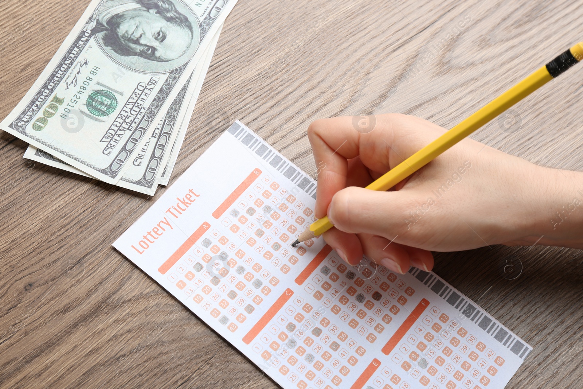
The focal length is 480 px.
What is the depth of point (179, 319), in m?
0.232
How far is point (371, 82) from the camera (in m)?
0.258
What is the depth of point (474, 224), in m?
0.212
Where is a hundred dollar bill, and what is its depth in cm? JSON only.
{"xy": [153, 141], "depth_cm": 24.8}
